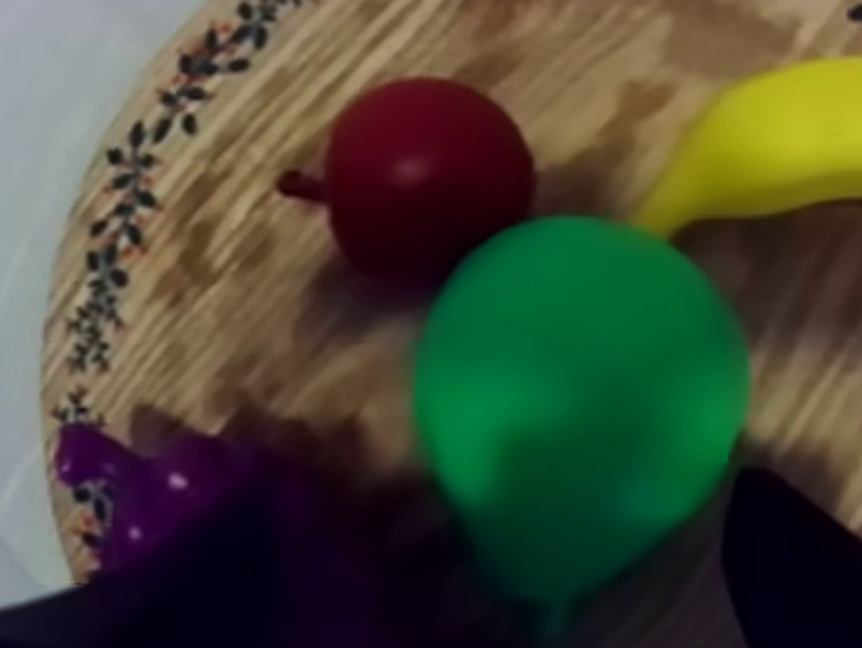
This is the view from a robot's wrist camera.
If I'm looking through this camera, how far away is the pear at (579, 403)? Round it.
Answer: 12 cm.
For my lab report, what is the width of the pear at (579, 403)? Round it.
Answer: 6 cm.
